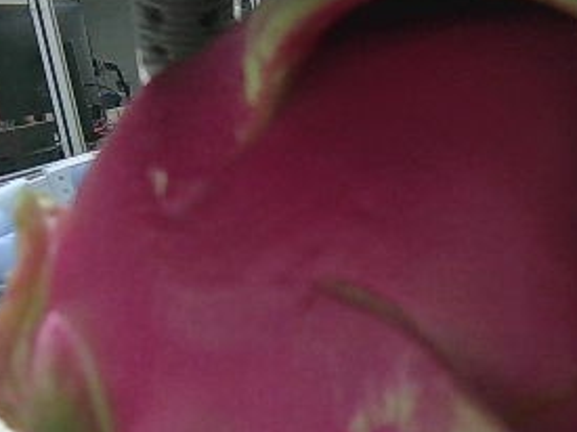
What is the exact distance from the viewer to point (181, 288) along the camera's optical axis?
3.88 inches

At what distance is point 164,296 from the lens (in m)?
0.10

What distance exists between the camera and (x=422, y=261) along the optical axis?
0.09 m

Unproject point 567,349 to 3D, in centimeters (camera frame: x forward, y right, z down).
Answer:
(8.7, 2.5, 1.2)

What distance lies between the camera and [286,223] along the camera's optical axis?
9.4 centimetres

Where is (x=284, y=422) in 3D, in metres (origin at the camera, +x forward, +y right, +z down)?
(0.094, 0.000, 0.020)

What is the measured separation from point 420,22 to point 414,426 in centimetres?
3.8

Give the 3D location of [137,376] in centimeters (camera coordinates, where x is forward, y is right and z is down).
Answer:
(10.2, -1.6, 1.7)

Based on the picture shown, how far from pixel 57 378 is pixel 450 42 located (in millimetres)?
54

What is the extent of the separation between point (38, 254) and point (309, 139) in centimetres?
3.7

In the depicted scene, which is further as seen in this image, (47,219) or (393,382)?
(47,219)

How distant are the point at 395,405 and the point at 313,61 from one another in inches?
1.33

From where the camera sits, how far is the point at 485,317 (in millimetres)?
88

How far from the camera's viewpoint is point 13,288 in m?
0.12

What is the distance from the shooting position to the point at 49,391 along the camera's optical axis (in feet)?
0.35

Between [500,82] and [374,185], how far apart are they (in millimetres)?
15

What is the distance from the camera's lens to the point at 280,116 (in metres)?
0.10

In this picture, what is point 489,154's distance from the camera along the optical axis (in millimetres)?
90

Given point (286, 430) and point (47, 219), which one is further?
point (47, 219)

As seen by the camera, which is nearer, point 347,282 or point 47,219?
point 347,282
